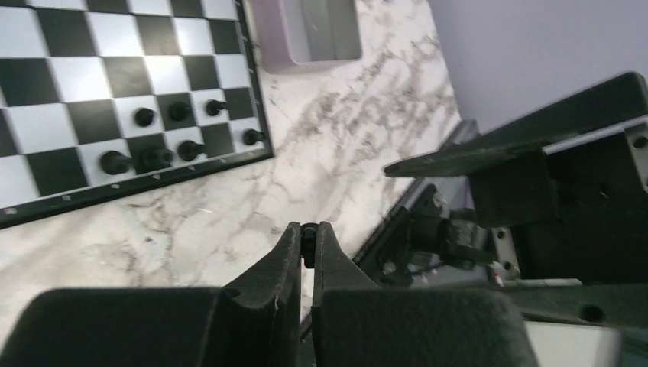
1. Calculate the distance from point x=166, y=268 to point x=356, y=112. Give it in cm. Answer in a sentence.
Point x=356, y=112 lies at a distance from point x=166, y=268 of about 31.4 centimetres.
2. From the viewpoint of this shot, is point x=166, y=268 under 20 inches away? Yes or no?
yes
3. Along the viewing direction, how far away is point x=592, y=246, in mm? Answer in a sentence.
From where the picture was taken, point x=592, y=246 is about 166 millimetres away.
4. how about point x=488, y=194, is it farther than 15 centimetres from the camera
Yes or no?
yes
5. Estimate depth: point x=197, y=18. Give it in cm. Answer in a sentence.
Point x=197, y=18 sits 30.0 centimetres from the camera.
